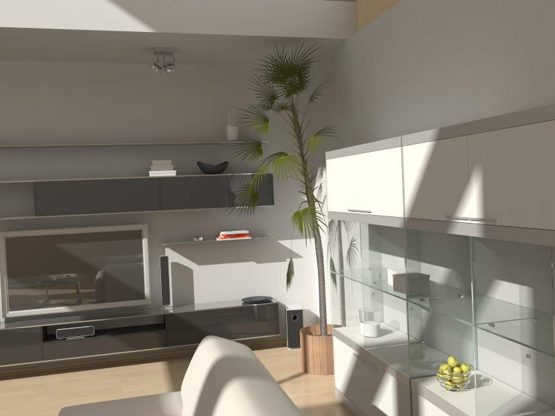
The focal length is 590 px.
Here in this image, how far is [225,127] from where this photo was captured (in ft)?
18.5

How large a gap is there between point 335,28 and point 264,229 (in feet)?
6.68

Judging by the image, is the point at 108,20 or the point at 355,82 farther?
the point at 355,82

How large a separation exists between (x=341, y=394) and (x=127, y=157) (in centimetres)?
284

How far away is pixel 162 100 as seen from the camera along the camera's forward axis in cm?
548

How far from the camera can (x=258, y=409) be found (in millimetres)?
1806

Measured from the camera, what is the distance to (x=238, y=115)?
5.65 metres

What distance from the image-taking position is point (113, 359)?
5.42 meters

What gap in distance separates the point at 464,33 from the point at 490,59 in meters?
0.30

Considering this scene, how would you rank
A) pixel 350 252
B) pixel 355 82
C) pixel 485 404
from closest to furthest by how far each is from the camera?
pixel 485 404 → pixel 350 252 → pixel 355 82

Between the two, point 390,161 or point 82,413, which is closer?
point 82,413

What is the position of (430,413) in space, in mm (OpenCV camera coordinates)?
(744, 993, 2845)

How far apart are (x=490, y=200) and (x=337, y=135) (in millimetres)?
2867

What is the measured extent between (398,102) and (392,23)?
54 cm

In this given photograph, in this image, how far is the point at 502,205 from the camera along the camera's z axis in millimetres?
2204

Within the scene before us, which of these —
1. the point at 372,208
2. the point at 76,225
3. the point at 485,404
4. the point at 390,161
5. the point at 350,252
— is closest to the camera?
the point at 485,404

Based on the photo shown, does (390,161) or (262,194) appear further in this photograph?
(262,194)

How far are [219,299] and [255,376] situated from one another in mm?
3496

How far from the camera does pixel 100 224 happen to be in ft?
17.6

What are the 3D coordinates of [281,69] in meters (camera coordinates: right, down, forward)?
(0.03, -1.06, 4.49)

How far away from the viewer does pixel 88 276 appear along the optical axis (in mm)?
5274

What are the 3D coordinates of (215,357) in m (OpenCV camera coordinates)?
(-0.25, 0.60, 2.40)

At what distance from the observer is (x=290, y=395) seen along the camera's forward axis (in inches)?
171
